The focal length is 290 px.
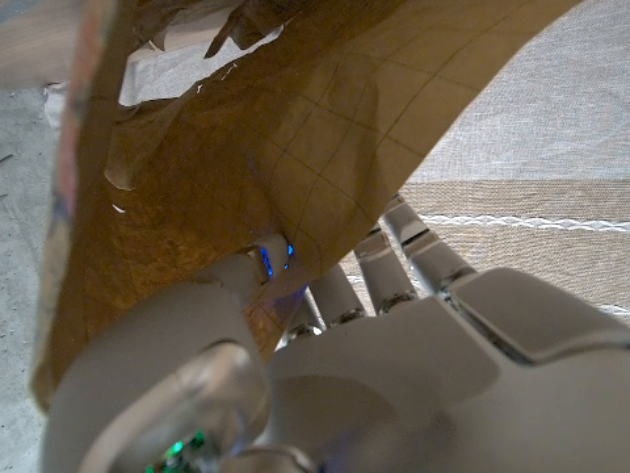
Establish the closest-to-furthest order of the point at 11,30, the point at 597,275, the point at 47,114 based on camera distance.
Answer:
the point at 11,30 → the point at 597,275 → the point at 47,114

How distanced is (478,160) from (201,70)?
18.84 inches

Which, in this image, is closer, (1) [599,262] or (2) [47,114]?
(1) [599,262]

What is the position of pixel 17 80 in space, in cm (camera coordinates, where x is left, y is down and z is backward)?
(60.1, -28.8, -59.3)

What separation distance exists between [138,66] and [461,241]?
26.28 inches

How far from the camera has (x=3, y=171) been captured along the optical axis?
678mm

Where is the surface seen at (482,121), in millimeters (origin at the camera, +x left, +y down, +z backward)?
(-216, -136, -382)

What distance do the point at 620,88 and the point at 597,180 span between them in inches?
3.59

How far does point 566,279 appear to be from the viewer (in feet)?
1.317

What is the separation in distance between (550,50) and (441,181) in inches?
6.72

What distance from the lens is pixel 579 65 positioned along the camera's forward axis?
329 millimetres

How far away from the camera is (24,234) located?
71.6 centimetres

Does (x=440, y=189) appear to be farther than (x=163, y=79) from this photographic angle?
No

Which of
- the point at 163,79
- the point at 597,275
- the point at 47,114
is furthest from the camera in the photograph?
the point at 47,114

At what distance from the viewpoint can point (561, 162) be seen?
363 millimetres

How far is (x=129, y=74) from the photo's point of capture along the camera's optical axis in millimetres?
604

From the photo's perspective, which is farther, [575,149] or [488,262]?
[488,262]

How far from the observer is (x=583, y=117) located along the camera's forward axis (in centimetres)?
34.1

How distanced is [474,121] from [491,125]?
0.021m

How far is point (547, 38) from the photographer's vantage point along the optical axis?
0.332 m

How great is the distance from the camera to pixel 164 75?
566 mm

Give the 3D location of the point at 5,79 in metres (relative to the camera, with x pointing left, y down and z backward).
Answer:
(0.598, -0.278, -0.568)

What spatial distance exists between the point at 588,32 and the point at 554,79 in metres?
0.044
